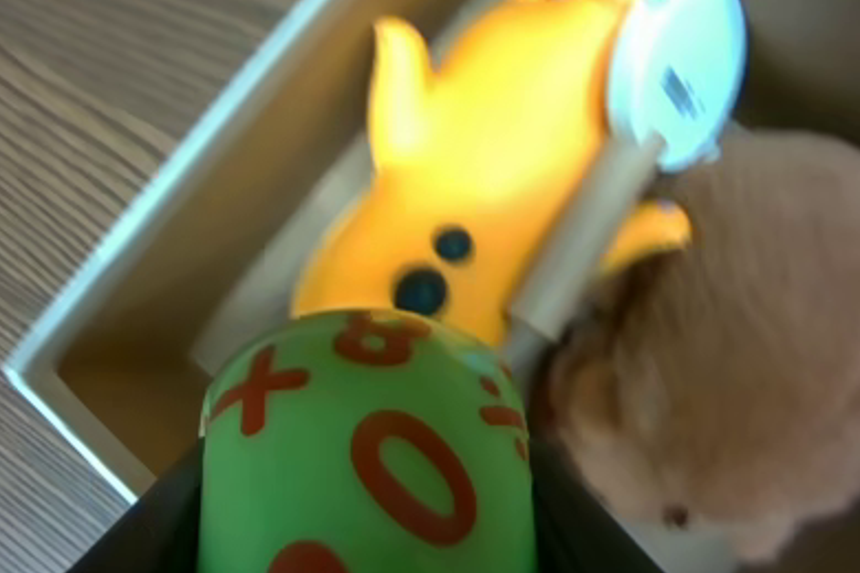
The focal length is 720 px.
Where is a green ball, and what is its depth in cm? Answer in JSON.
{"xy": [367, 477], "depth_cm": 6.8}
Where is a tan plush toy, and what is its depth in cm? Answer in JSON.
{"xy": [750, 375], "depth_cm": 15.1}
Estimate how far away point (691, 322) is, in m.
0.162
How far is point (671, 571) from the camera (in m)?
0.221
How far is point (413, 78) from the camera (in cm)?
19.4
